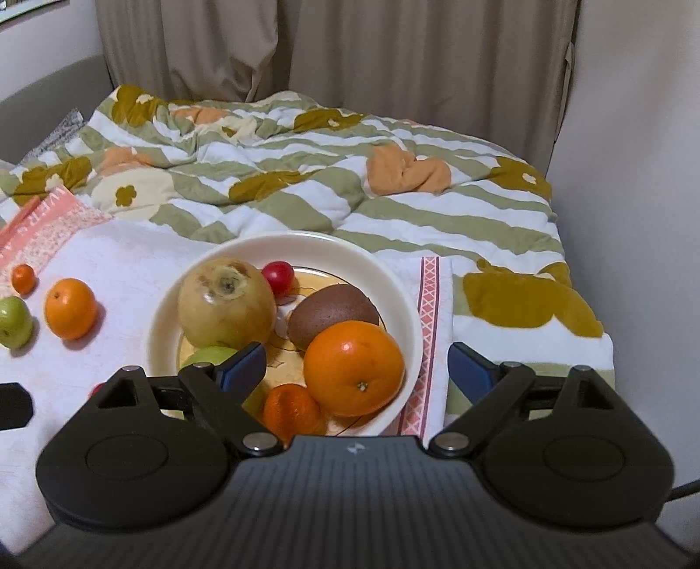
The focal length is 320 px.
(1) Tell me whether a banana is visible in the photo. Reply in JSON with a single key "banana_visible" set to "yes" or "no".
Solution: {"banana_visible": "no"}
(2) How far is the kiwi at (333,309) from where the picture was taken?
Solution: 0.22m
(3) Find how much deeper the surface at (374,71) is than the cream plate at (407,307) in this image.
Solution: 0.89m
(4) The red cherry tomato at (279,275) or the surface at (612,315), which one's closer?
Solution: the red cherry tomato at (279,275)
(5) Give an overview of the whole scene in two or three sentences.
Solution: A round, light-coloured plate holding several fruits sits on a white cloth with red patterned trim, and a few more round fruits lie on the cloth to its left. Behind it is a bed covered with a green and white striped bedspread, with closed beige-grey curtains at the back. Black gripper parts fill the bottom of the view.
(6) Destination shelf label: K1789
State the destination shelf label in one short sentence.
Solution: The destination shelf label is K1789.
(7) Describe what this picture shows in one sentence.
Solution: A black gripper is held in front of a plate of assorted fruit resting on a white cloth, with a patterned bedspread behind it.
